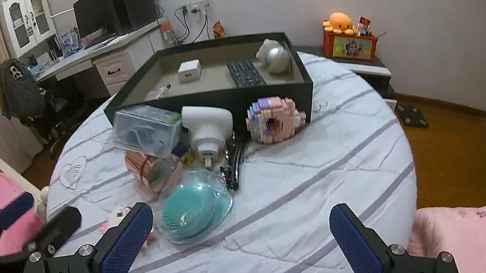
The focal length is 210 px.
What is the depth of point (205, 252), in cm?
15.6
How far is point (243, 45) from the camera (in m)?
0.407
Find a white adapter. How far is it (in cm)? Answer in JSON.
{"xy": [189, 71], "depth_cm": 37.6}
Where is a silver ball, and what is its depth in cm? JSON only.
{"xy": [275, 60], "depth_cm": 33.3}
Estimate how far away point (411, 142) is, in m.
1.053
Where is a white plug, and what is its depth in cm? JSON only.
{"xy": [206, 130], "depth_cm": 21.9}
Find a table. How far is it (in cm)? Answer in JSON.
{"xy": [313, 201], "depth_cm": 17.6}
